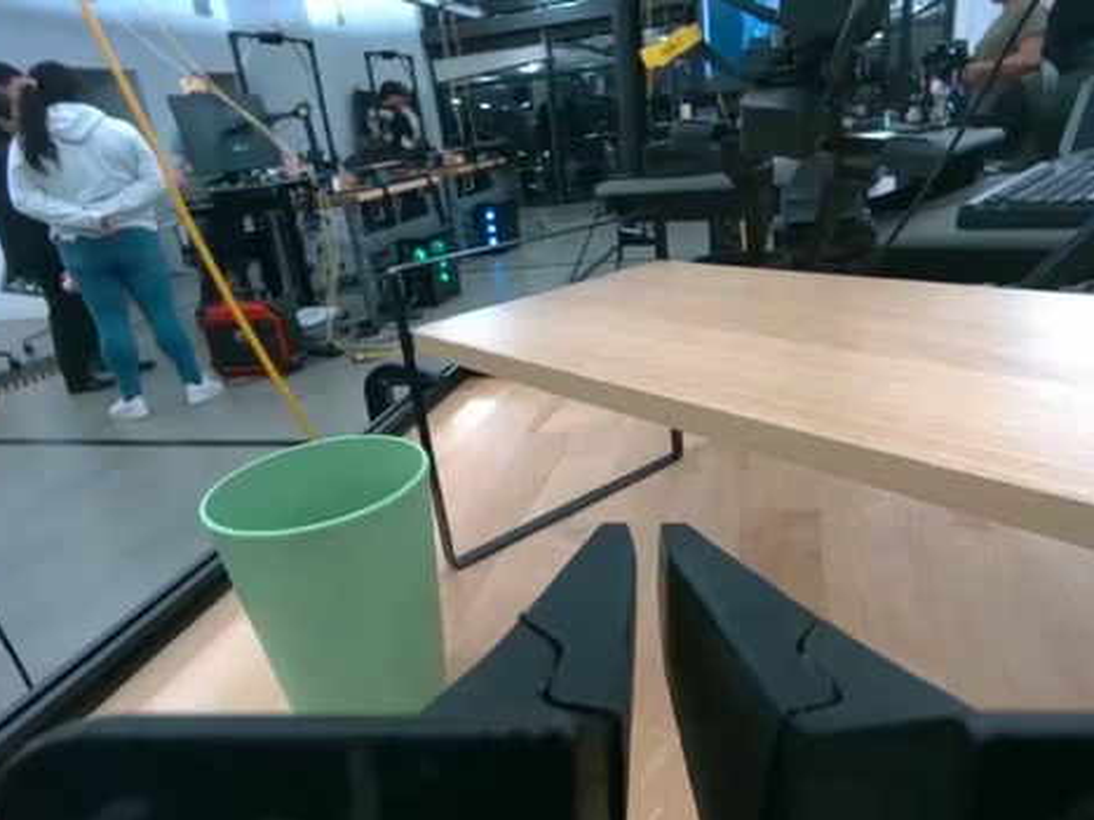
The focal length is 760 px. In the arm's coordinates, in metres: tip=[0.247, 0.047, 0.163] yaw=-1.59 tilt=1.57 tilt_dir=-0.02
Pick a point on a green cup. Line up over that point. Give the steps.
Green cup: pixel (327, 572)
Spot straight below the gripper: (662, 748)
Error right in the picture ≈ -0.106 m
Error up in the picture ≈ 0.136 m
Picture right, in the arm's axes = (cos(yaw), sin(yaw)) = (cos(-1.59), sin(-1.59)) = (-0.019, -1.000)
Picture up, in the arm's axes = (-sin(yaw), cos(yaw)) = (1.000, -0.019)
Move = error right × picture right + error up × picture up = -0.106 × (-0.019, -1.000) + 0.136 × (1.000, -0.019) = (0.138, 0.103) m
Goal = tip + move = (0.247, 0.047) + (0.138, 0.103) = (0.385, 0.150) m
Distance to move = √(0.138² + 0.103²) = 0.172 m
Lined up already (within 0.02 m)? 0.172 ≥ 0.02, so no
